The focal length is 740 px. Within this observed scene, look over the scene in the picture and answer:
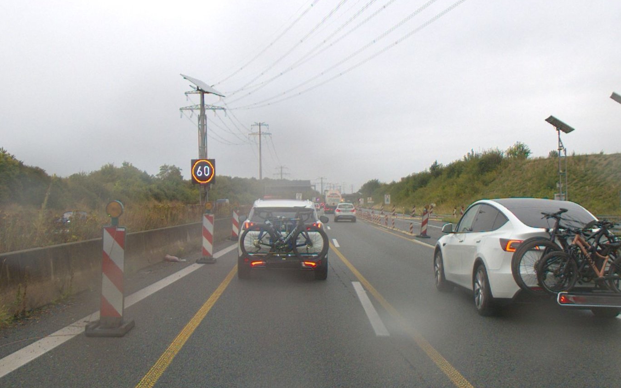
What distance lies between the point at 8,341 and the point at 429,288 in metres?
7.96

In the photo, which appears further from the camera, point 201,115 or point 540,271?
point 201,115

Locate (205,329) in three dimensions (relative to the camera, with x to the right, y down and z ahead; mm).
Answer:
(-1262, 1549, 8770)

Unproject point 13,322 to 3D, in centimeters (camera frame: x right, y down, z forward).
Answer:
(-364, 150, 889)

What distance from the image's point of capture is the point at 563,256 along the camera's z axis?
8.93 m

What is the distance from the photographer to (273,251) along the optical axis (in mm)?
13518

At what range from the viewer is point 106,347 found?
7681 mm

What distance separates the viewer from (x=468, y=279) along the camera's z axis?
11.5 m

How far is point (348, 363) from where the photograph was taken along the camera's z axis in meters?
7.11

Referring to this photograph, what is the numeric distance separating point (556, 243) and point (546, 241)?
40 centimetres

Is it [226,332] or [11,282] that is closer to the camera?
[226,332]

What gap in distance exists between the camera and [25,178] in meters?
77.4

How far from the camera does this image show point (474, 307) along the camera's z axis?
36.3 feet

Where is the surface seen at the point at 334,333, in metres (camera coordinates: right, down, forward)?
(0.28, 1.57, 8.69)

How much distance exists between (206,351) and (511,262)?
414 centimetres

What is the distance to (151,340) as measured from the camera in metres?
8.15

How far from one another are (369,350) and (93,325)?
3.25m

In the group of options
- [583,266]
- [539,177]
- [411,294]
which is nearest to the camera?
[583,266]

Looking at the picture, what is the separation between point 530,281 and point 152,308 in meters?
5.18

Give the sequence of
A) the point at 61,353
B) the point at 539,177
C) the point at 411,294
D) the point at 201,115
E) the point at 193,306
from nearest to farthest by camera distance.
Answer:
the point at 61,353 < the point at 193,306 < the point at 411,294 < the point at 201,115 < the point at 539,177

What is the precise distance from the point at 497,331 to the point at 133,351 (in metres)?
4.38

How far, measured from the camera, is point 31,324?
9.01m

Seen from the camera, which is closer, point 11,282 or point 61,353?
point 61,353
